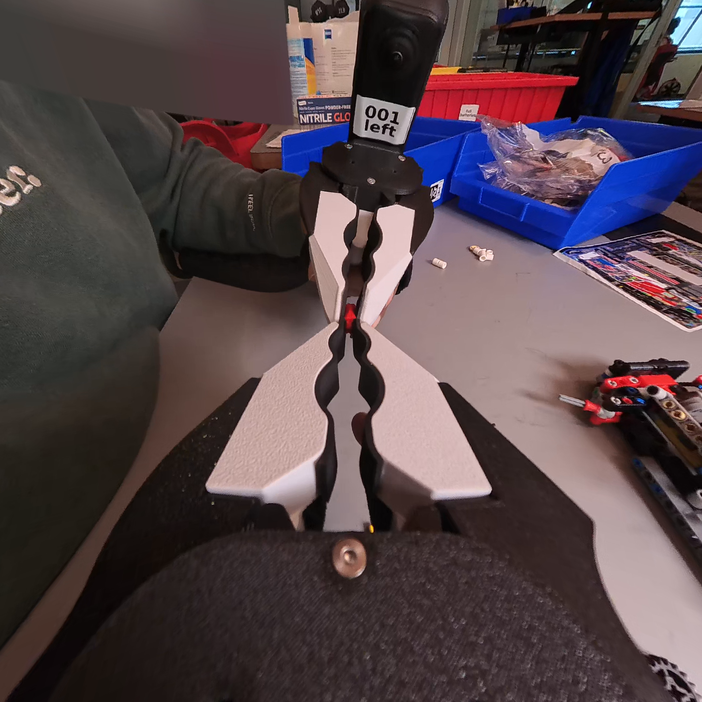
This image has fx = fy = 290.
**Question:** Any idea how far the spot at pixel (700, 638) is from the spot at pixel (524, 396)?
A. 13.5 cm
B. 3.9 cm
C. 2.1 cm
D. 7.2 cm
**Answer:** A.

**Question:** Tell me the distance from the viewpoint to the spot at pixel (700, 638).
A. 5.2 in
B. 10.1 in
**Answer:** A.

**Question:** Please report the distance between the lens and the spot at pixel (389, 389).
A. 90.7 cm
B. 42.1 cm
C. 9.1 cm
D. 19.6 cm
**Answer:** C.

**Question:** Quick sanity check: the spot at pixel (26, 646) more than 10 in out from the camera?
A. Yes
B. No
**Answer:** B.

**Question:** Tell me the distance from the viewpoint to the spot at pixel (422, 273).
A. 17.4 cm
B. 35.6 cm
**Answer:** B.

